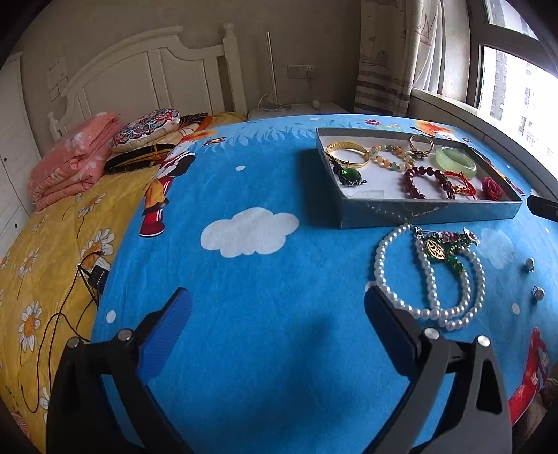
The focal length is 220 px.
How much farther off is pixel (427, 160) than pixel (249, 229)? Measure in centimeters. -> approx. 7.1 cm
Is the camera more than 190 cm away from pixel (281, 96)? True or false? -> false
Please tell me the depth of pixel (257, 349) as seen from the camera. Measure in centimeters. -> approx. 11.9 cm
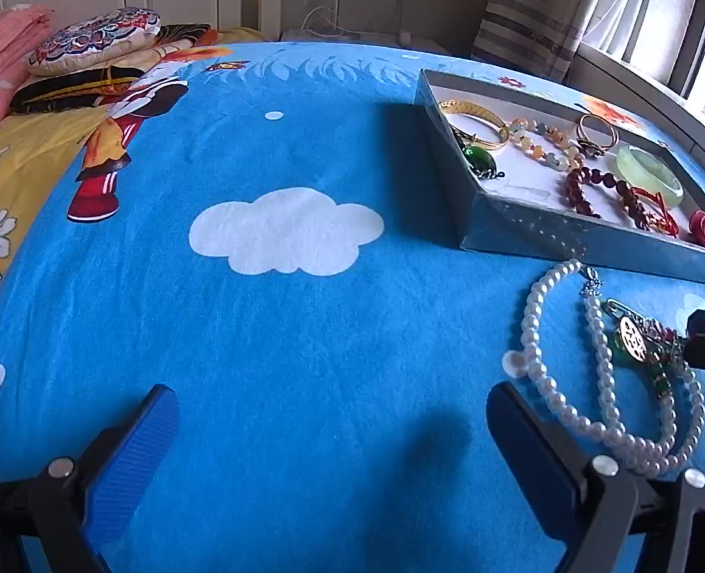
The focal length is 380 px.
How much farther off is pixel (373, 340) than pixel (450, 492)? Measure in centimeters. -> approx. 3.3 cm
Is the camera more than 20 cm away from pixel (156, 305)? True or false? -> false
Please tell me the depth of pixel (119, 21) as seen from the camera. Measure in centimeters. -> approx. 59.6 cm
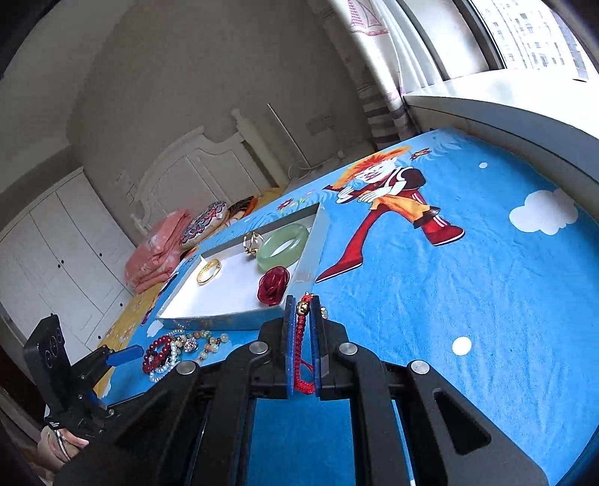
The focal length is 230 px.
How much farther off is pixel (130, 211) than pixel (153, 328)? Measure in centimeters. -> approx. 139.5 cm
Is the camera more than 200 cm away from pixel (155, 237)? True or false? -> false
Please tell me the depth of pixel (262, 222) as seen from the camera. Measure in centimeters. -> approx. 47.3 cm
